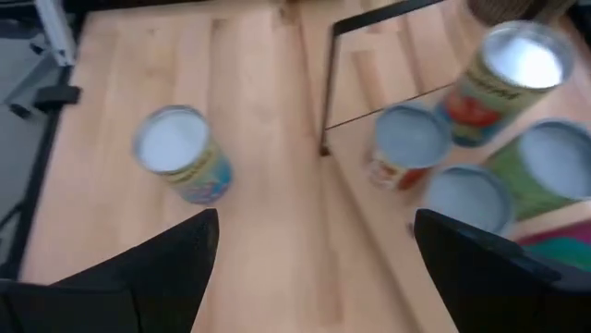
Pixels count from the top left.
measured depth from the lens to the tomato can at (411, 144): 25.9 centimetres.
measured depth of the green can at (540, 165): 22.1 centimetres.
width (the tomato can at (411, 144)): 6.0 centimetres.
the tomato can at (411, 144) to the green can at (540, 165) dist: 9.2 centimetres.
